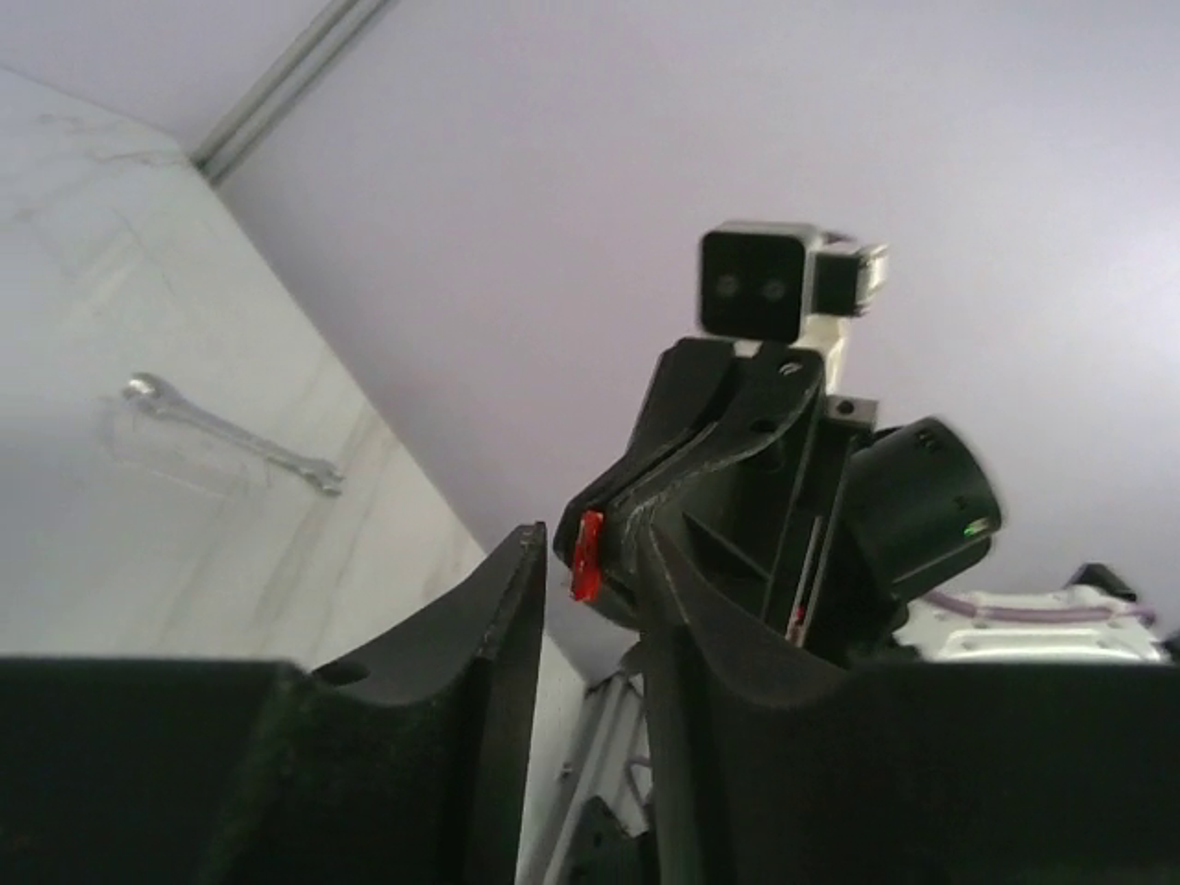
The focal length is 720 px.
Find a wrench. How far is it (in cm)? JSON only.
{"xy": [144, 391], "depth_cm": 46.1}
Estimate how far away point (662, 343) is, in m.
0.74
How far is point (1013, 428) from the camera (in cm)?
70.2
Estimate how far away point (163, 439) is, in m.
0.45
